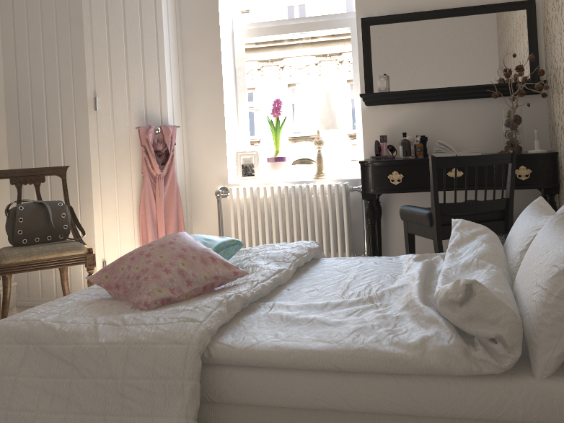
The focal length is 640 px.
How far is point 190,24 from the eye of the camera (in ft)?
14.3

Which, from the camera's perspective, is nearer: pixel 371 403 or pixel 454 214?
pixel 371 403

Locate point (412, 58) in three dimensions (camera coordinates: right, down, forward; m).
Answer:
(0.83, -0.97, 3.96)

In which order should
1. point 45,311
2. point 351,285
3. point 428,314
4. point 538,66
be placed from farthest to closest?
point 538,66 > point 351,285 > point 45,311 > point 428,314

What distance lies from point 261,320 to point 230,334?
12 cm

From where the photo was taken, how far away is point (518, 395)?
1.39m

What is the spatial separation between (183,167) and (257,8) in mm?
1274

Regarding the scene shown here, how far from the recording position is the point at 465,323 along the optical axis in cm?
143

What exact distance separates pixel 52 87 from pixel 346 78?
194cm

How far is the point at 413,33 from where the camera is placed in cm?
393

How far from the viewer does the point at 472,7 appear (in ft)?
12.5

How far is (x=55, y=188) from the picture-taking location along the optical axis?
4.04m

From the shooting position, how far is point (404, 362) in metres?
1.44

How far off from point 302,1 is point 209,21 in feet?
2.23

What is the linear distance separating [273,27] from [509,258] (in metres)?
2.88

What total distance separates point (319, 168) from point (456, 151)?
915mm

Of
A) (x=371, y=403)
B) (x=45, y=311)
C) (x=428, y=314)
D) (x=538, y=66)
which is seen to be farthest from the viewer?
(x=538, y=66)

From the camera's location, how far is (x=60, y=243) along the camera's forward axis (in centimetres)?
346

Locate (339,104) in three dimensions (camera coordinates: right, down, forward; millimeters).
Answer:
(400, -742, 4381)

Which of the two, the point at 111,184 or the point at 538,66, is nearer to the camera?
the point at 538,66

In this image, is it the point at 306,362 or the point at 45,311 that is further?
the point at 45,311

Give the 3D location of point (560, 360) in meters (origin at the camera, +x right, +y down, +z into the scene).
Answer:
(0.59, 0.31, 1.39)

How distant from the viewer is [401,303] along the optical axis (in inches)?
70.7
